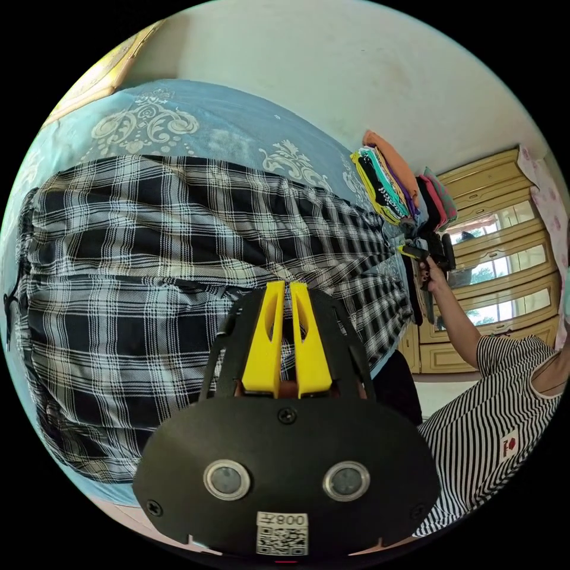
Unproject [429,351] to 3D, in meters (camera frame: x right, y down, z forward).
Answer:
(1.529, 0.664, 1.340)

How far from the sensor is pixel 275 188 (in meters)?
0.321

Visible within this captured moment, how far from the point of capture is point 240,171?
10.76 inches

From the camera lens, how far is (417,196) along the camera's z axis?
627 mm

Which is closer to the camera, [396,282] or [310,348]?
[310,348]

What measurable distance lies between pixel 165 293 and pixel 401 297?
2.692 feet

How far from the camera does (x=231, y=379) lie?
62 mm

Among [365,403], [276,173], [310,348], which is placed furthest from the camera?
[276,173]

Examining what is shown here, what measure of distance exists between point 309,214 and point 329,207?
109 millimetres

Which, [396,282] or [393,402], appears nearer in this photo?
[393,402]

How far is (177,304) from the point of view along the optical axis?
184 millimetres

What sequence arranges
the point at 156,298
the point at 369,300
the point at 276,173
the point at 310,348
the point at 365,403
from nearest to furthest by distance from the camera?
the point at 365,403 → the point at 310,348 → the point at 156,298 → the point at 276,173 → the point at 369,300

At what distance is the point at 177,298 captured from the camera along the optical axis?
0.185 metres

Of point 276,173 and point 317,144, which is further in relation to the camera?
point 317,144

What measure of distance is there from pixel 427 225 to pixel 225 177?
1.320 meters

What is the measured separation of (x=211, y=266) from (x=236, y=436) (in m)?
0.205

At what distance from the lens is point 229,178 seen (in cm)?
25.8

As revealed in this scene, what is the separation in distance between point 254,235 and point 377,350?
46.4 cm

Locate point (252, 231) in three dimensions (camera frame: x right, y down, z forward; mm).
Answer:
(-61, -101, 273)

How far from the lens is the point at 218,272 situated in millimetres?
211

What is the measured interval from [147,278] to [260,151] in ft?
1.247

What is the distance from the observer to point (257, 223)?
0.927ft

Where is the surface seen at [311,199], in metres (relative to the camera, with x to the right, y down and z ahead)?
(0.059, -0.227, 0.382)
